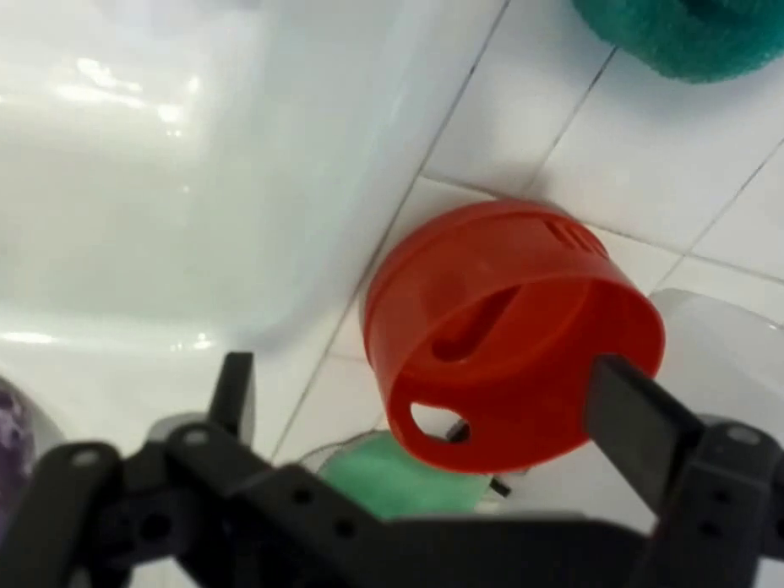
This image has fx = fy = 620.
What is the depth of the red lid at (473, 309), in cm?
31.0
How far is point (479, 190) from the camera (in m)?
0.283
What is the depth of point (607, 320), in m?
0.294
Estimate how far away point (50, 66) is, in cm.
39.9
